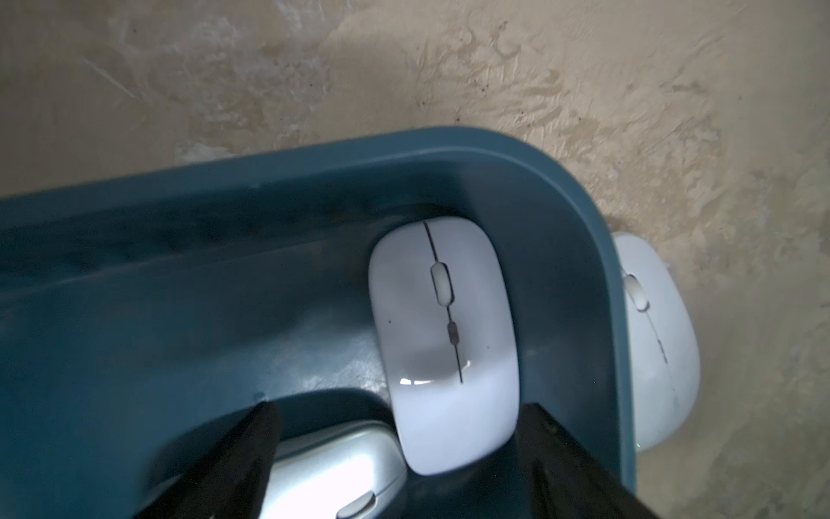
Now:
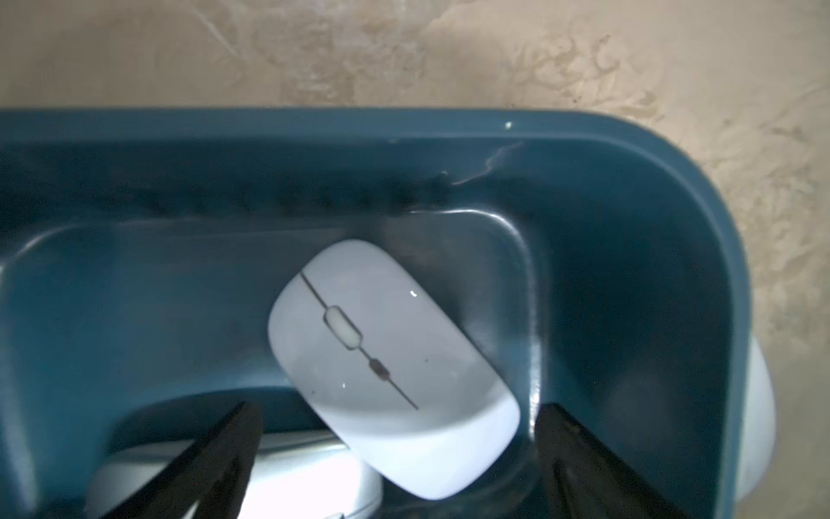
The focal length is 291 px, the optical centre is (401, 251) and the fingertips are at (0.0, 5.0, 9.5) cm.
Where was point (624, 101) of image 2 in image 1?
[530, 83]
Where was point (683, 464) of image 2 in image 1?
[598, 417]
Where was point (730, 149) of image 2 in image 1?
[636, 112]
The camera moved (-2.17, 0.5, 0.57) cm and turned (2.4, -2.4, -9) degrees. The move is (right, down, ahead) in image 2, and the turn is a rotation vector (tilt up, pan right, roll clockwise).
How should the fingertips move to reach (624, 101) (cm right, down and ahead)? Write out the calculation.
In image 1: (530, 83)
Lens distortion: small
With the camera's turn undone = (530, 83) rotated by (-2.4, 2.4, 9) degrees = (566, 118)
Disparity in x = 566 − 624 = -58 px
Pixels from centre = 566 − 401 = 165 px
Depth = (focal length × move right − pixels from centre × move ahead) ÷ disparity = (291 × (-2.17) − 165 × 0.57) ÷ (-58) = (-631.47 − 94.05) ÷ (-58) = -725.52 ÷ (-58) = 12.5 cm
Right of the camera ≈ 9.6 cm
Down from the camera ≈ -6.1 cm
From the fingertips = (right, down, depth) − fingertips = (9.6, -6.1, 12.5) − (0.0, 5.0, 9.5) = (9.6, -11.1, 3.0) cm
If I closed now, would that point be between the fingertips? no
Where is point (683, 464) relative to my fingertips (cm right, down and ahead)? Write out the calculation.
In image 1: (598, 417)
Lens distortion: small
With the camera's turn undone = (598, 417) rotated by (-2.4, 2.4, 9) degrees = (591, 470)
Disparity in x = 591 − 683 = -92 px
Pixels from centre = 591 − 401 = 190 px
Depth = (focal length × move right − pixels from centre × move ahead) ÷ disparity = (291 × (-2.17) − 190 × 0.57) ÷ (-92) = (-631.47 − 108.3) ÷ (-92) = -739.77 ÷ (-92) = 8.0 cm
Right of the camera ≈ 7.8 cm
Down from the camera ≈ 5.5 cm
From the fingertips = (right, down, depth) − fingertips = (7.8, 5.5, 8.0) − (0.0, 5.0, 9.5) = (7.8, 0.5, -1.5) cm
If I closed now, would that point be between the fingertips? no
